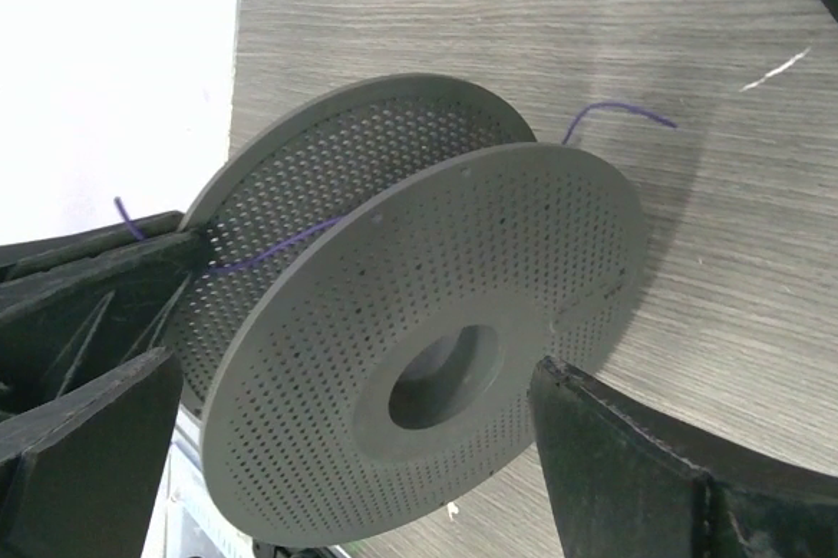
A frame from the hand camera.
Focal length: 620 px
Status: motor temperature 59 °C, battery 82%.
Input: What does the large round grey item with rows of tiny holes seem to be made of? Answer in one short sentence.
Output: It seems to be made of plastic.
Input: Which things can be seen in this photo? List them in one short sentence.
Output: There is a grey perforated spool, a thin purple strand, black gripper fingers, a wood-grain surface and a white area at the upper left.
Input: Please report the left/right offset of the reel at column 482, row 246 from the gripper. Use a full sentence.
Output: The sideways correction needed to align the end effector with the reel at column 482, row 246 is 1.6 inches right.
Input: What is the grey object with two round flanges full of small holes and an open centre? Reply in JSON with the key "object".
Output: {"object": "spool"}
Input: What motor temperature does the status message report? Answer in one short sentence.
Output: The motor temperature is 59 °C.
